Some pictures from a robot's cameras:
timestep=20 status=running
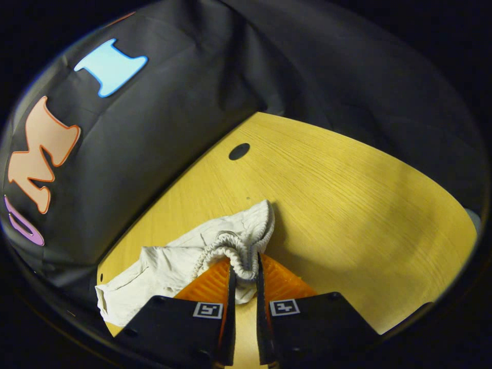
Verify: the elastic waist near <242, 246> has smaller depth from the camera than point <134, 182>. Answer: yes
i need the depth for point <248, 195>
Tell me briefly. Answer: Approximately 27.1 cm.
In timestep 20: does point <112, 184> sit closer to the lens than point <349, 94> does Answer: no
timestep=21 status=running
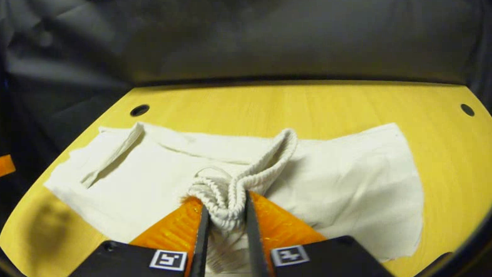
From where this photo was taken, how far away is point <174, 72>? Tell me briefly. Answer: Close to 52.1 cm.
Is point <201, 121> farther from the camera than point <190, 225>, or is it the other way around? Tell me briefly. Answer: That's point <201, 121>.
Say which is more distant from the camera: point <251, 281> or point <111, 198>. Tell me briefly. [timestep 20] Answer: Point <111, 198> is the farther one.
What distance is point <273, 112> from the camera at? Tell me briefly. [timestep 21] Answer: That's 41.3 cm.
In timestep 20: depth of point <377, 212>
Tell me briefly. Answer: The camera is 13.7 cm from point <377, 212>.
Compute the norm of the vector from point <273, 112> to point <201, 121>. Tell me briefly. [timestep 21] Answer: Best guess: 15.6 cm.
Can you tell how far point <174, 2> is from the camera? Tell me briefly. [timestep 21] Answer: Somewhere near 34.6 cm.
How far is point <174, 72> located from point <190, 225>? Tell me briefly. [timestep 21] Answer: Around 52.8 cm.
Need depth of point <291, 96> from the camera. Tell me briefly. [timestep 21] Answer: 45.4 cm or so.
